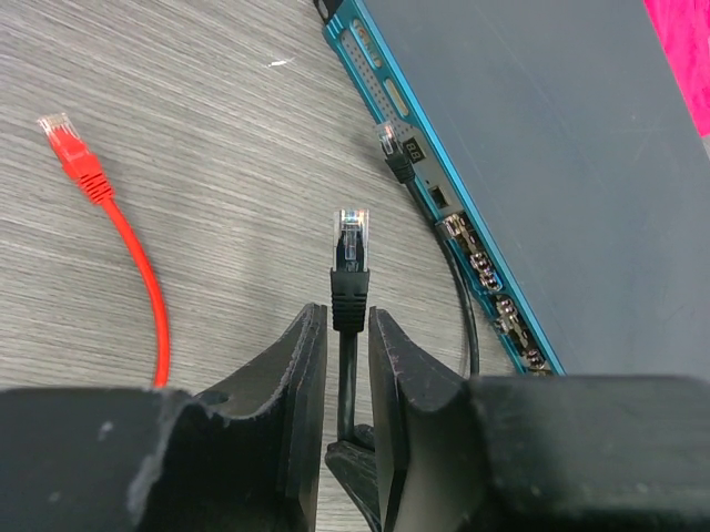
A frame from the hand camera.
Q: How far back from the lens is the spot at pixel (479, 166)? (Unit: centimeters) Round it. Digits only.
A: 28
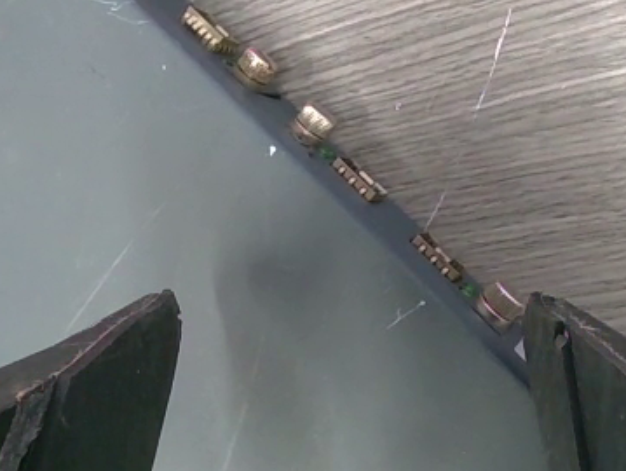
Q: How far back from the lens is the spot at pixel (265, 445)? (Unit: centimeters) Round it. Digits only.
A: 17
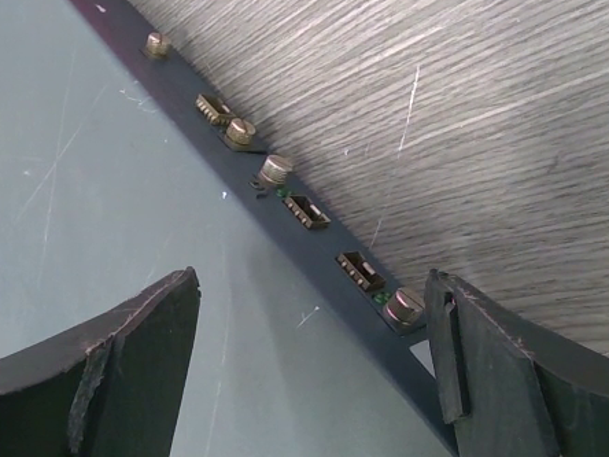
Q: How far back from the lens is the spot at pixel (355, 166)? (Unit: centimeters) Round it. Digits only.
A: 19
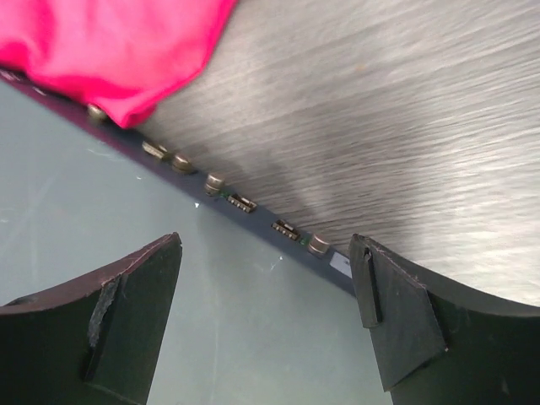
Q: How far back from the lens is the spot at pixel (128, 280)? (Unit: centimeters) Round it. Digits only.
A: 9
